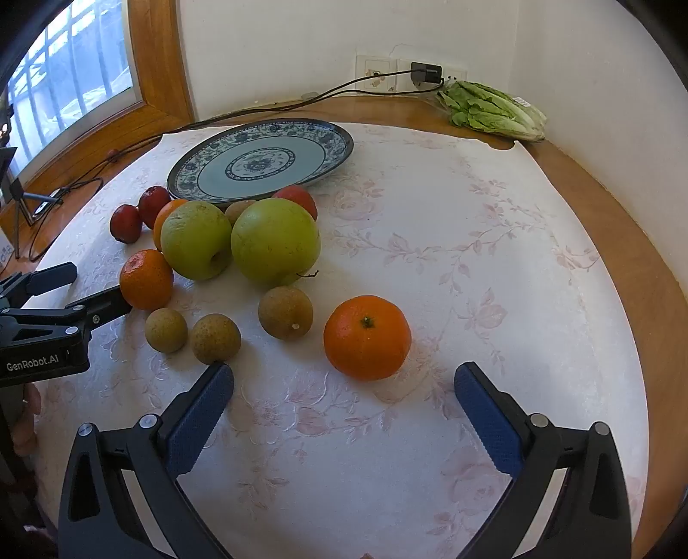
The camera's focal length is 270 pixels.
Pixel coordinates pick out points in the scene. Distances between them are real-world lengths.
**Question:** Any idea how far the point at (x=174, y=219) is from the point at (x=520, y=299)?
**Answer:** They're about 20.5 cm apart.

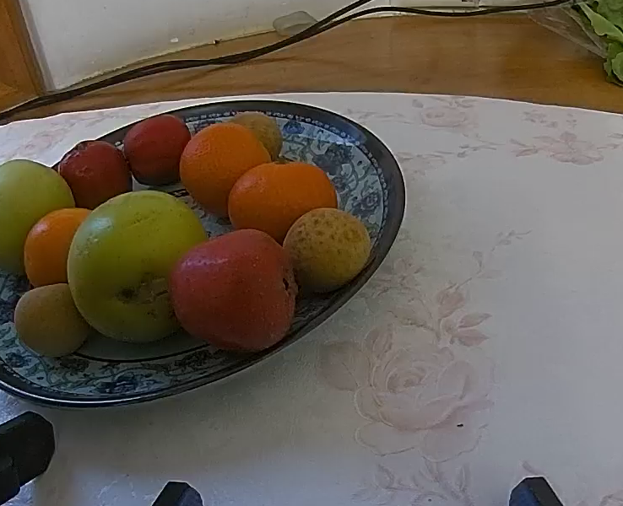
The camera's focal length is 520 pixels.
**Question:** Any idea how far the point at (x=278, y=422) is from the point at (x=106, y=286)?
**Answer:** They're about 6.1 cm apart.

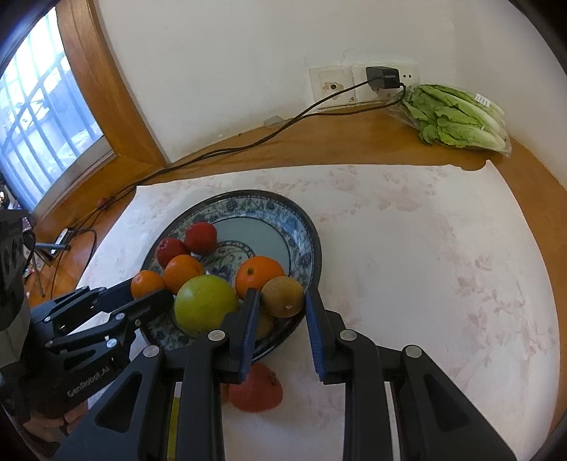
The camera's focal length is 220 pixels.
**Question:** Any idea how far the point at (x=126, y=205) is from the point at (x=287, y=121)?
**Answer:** They're about 36.3 cm apart.

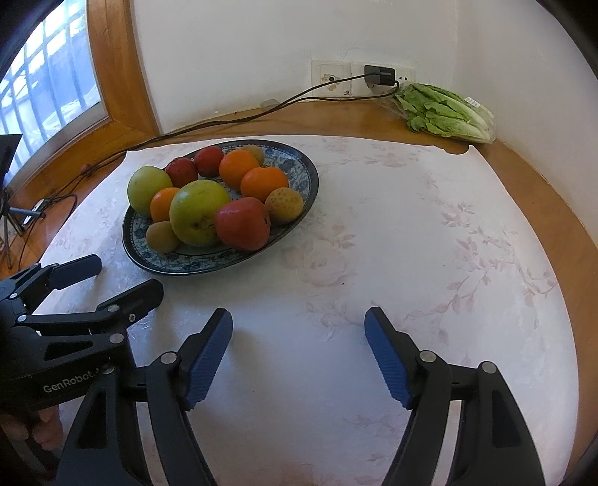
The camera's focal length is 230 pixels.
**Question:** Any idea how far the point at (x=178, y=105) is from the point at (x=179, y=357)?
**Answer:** They're about 47.8 cm apart.

